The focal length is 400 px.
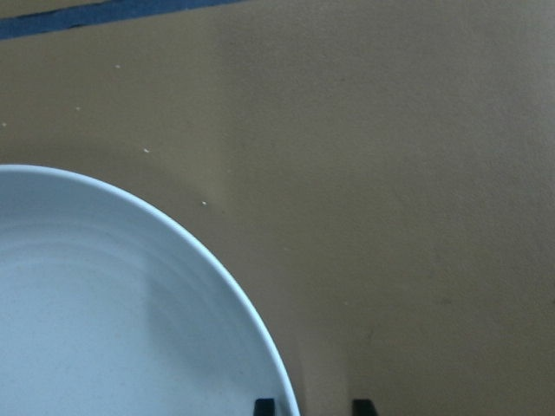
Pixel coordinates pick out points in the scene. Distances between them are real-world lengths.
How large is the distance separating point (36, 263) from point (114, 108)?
7.6cm

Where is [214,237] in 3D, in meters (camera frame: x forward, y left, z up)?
(0.172, 0.028, -0.013)

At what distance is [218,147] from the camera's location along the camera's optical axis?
173 millimetres

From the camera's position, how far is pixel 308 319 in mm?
166

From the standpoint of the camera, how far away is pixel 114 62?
0.180 metres

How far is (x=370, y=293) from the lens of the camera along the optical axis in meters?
0.164

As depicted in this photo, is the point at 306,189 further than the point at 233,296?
Yes

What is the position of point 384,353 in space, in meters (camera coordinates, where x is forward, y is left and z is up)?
(0.162, -0.043, -0.059)

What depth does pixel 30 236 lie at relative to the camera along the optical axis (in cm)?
17.2

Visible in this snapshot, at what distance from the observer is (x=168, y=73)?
0.177m

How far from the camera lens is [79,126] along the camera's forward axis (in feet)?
0.596

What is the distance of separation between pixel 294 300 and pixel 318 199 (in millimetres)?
43

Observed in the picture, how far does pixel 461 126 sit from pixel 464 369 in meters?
0.097

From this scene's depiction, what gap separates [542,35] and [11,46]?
0.760ft

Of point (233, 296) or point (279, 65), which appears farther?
point (279, 65)

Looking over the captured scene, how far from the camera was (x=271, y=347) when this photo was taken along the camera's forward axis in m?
0.139

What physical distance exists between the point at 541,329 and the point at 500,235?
0.040 metres

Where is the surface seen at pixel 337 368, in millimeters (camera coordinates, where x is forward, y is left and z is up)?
(164, -24, -67)

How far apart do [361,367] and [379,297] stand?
0.096ft

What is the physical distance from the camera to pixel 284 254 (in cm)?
16.8
